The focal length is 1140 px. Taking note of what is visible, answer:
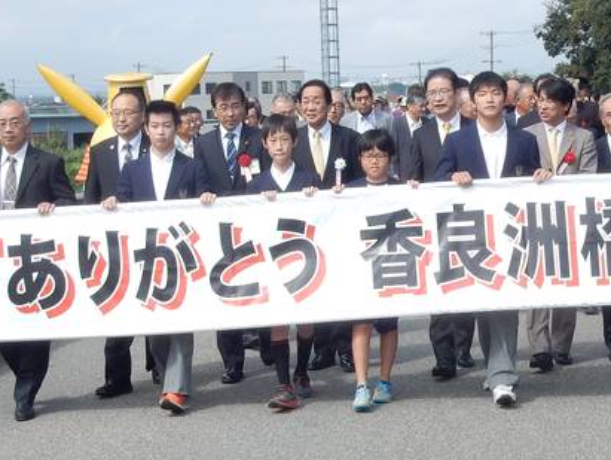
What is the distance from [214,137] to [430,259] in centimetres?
262

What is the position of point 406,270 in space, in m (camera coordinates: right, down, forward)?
(0.62, 0.25, 7.02)

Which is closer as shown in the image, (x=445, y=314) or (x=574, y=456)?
(x=574, y=456)

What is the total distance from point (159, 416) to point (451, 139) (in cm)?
253

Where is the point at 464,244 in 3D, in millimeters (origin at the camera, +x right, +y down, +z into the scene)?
(982, 92, 7008)

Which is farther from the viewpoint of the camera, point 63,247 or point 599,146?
point 599,146

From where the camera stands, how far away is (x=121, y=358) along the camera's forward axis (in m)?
7.61

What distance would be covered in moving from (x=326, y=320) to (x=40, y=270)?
6.02ft

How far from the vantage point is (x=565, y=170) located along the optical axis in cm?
808

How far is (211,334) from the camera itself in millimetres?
9943

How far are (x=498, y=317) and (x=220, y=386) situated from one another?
203cm

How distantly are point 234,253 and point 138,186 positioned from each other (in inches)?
31.2

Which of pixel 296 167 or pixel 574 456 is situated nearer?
pixel 574 456

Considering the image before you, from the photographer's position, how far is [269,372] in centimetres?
820

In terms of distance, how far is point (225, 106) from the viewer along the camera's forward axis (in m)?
8.85

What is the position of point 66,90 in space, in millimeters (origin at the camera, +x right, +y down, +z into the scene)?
(-2941, -1721, 14149)

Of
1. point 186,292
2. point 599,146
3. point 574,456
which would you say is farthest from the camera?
point 599,146

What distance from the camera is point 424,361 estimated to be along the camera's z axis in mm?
8369

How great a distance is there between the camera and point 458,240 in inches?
276

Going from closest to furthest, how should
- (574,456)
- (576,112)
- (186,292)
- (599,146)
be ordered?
(574,456) < (186,292) < (599,146) < (576,112)

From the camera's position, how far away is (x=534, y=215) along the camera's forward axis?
22.9ft

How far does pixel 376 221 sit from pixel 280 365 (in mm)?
1071

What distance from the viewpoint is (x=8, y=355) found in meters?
7.50
